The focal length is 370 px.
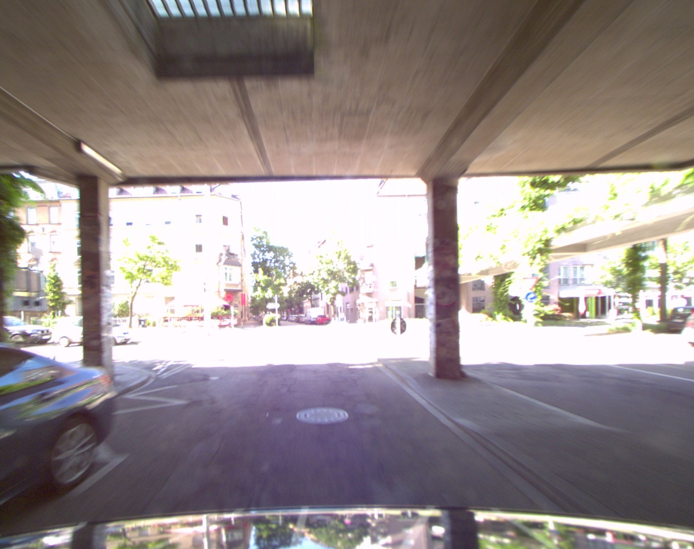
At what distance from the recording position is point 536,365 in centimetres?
1158

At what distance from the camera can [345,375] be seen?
971cm

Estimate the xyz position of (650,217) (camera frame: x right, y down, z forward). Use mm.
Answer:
(10810, -1912, 15097)

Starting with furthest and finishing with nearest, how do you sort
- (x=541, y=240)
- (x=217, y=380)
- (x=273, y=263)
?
(x=273, y=263), (x=541, y=240), (x=217, y=380)

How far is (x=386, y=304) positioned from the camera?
4483 centimetres

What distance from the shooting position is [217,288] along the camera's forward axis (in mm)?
43294

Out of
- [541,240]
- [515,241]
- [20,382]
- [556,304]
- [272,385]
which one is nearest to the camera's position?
[20,382]

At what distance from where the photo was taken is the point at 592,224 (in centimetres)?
1793

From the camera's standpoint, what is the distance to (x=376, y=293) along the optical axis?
45.3 m

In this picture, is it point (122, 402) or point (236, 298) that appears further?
point (236, 298)

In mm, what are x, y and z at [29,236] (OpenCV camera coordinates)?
(-8071, -989, 8739)

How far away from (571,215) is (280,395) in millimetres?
15901

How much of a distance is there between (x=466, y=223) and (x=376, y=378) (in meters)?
24.0

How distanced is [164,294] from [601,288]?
49537 mm

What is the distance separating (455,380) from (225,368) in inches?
270

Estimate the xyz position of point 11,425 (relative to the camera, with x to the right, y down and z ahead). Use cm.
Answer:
(-264, 117, 251)

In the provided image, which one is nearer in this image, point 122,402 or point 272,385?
point 122,402

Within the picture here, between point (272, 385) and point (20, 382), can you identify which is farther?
point (272, 385)

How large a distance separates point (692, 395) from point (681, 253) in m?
37.1

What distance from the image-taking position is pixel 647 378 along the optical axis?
381 inches

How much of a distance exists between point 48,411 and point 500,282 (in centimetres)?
3651

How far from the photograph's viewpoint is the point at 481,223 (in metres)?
26.2

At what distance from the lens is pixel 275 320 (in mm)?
38896
